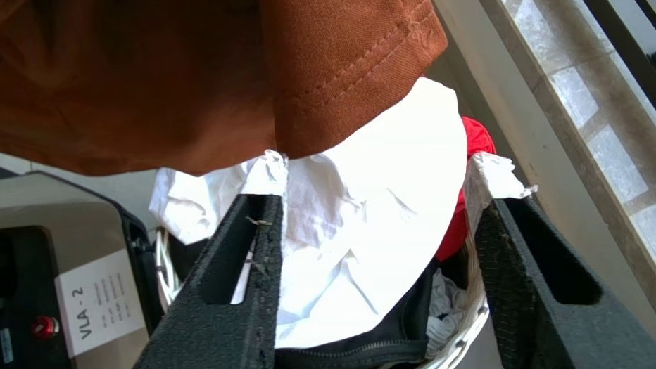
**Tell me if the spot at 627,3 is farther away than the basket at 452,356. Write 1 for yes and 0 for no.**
1

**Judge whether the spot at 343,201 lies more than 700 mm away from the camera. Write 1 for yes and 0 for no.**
0

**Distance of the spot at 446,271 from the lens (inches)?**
21.5

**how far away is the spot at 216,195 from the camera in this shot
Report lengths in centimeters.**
49.4

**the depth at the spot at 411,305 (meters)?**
0.463

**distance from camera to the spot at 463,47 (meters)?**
0.766

